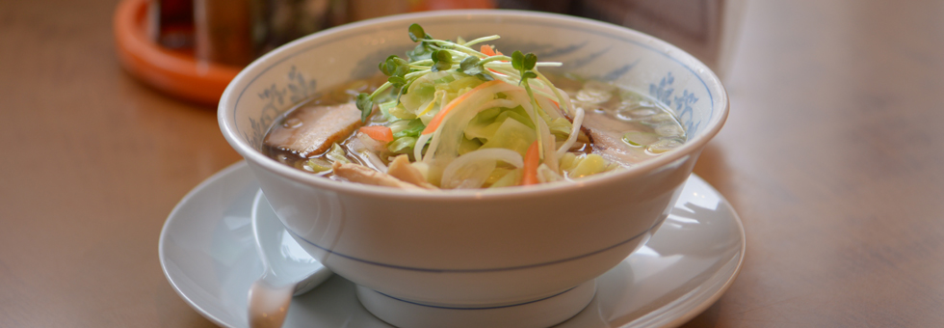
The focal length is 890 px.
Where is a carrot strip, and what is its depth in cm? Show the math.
Location: (453, 105)
Endpoints: (423, 130), (500, 80)
Span in the image = √((500 − 423)² + (130 − 80)²) = 92 px
Actual span ≈ 3.7 cm
Distance from the camera = focal length × actual span ÷ span in the image = 890 × 3.7 ÷ 92 = 35.8 cm
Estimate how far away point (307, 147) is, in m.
0.416
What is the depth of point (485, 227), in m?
0.298
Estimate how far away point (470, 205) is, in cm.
28.9
